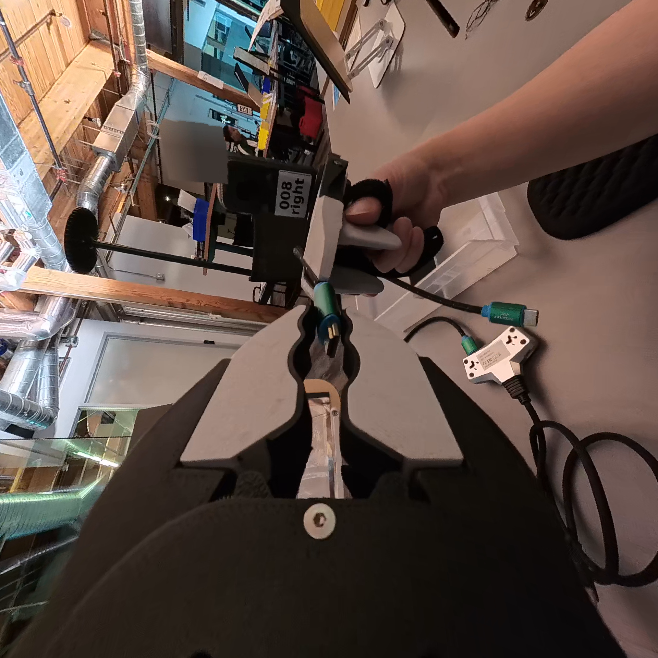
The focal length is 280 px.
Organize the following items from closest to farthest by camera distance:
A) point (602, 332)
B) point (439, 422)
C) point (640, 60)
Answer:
point (439, 422) < point (640, 60) < point (602, 332)

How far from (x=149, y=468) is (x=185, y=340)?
450.5 centimetres

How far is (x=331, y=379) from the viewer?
2630 millimetres

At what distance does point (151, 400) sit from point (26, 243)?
6.870 ft

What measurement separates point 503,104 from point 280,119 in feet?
15.79

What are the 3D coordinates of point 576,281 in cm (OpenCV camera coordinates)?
(28.8, -5.5, 32.2)

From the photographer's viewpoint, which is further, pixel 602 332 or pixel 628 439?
pixel 602 332

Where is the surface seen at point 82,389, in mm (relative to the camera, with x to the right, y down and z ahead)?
(-2947, 723, 3300)

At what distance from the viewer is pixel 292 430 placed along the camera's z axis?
2.78 inches

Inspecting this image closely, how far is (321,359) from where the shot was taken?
2.91 meters

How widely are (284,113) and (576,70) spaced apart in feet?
16.00

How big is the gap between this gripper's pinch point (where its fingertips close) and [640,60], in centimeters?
29.3

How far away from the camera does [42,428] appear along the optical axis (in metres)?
2.62

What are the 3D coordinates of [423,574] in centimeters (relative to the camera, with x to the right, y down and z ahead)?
(1.5, 3.9, 4.4)

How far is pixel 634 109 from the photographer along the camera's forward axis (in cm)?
21.1

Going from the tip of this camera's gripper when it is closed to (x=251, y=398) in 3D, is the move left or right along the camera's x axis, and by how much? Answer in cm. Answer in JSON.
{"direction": "left", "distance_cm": 2.2}

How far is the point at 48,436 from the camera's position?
9.588 ft

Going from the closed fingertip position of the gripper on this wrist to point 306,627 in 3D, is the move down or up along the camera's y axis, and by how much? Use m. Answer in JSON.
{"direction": "down", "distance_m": 0.051}

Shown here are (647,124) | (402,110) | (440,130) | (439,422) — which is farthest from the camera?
(402,110)

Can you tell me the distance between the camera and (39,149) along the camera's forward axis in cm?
314.1

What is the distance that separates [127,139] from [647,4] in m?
5.72

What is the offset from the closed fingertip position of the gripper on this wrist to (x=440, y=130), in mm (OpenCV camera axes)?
(244, -425, 458)

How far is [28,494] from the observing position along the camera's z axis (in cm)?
329.9

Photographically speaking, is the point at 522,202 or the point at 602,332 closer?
the point at 602,332

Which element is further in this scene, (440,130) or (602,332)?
(440,130)

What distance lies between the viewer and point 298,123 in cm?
404.3

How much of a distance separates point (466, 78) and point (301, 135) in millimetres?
4354
